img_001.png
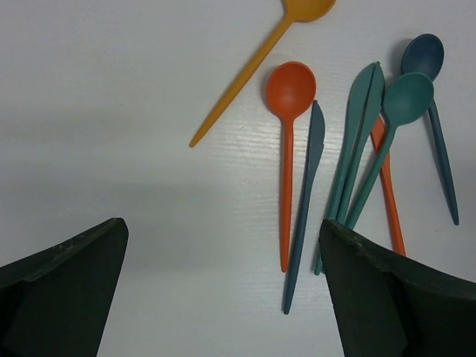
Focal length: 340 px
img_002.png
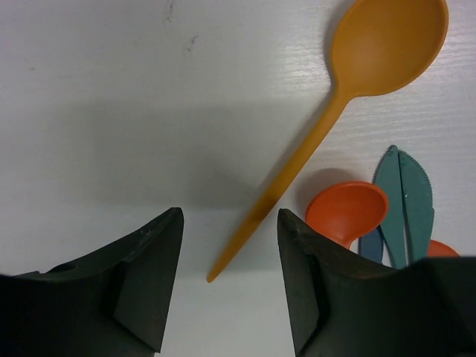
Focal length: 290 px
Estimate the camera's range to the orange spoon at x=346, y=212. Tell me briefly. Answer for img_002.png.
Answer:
0.147 meters, roughly.
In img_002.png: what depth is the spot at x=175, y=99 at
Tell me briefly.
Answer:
The spot at x=175, y=99 sits about 0.136 meters away.
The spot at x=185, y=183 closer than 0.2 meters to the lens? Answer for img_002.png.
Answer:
Yes
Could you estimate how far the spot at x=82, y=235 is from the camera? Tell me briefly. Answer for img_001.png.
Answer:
Its depth is about 0.119 meters.
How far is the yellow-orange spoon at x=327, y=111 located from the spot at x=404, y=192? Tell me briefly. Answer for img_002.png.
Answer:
approx 0.060 meters
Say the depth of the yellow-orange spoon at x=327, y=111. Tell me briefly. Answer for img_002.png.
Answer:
0.131 meters.
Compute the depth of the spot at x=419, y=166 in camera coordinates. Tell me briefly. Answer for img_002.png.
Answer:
It's about 0.142 meters away.
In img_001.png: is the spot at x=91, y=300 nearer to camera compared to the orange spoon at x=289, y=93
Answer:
Yes
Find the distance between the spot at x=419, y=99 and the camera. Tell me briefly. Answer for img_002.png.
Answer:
Depth: 0.130 meters.
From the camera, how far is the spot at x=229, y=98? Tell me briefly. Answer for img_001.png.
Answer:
Roughly 0.273 meters from the viewpoint.
